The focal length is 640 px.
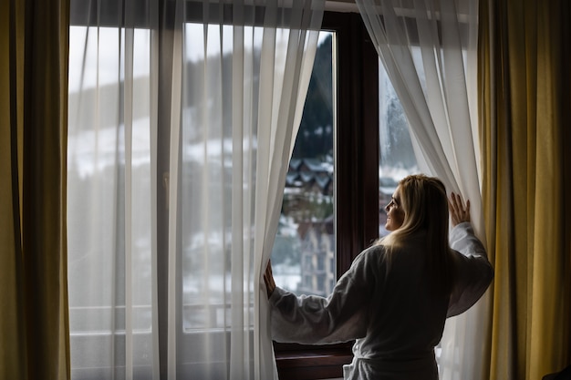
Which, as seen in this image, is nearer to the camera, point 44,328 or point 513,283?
point 44,328

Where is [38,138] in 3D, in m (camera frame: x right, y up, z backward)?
(-0.80, 0.16, -2.07)

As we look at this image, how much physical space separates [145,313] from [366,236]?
3.24 ft

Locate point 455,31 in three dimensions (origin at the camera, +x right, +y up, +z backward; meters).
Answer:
(0.66, 0.62, -2.51)

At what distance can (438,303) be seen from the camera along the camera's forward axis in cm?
212

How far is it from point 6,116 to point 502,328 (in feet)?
6.39

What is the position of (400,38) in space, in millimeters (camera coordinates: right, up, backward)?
(436, 572, -2428)

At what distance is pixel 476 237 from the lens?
241cm

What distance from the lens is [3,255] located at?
2033mm

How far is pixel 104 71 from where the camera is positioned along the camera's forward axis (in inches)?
86.6

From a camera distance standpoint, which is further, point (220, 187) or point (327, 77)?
point (327, 77)

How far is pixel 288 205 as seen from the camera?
2695 millimetres

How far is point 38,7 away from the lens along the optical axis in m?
2.10

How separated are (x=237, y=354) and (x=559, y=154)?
1487 millimetres

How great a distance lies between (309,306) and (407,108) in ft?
2.74

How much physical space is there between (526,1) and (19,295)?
2188 mm

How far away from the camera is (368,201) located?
2709 millimetres

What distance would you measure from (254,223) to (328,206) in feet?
1.88

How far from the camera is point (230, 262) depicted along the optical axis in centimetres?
224

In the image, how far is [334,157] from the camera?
2.72 m
